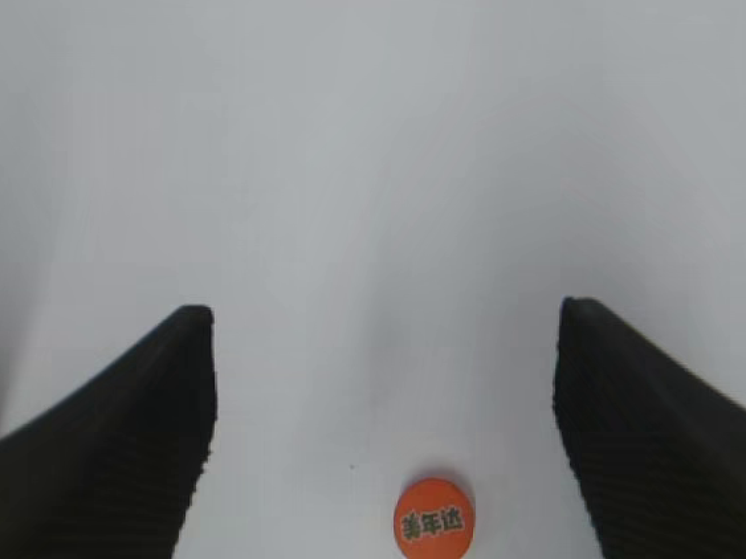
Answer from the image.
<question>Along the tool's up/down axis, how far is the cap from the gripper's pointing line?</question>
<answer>11.6 centimetres down.</answer>
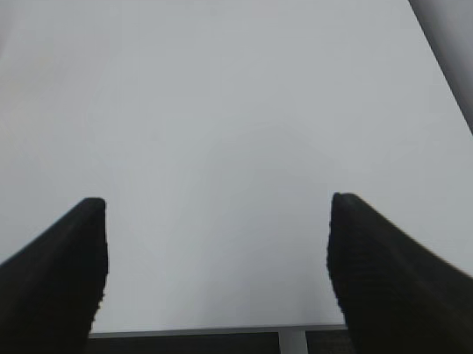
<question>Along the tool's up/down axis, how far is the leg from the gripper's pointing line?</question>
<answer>23.7 centimetres down.</answer>
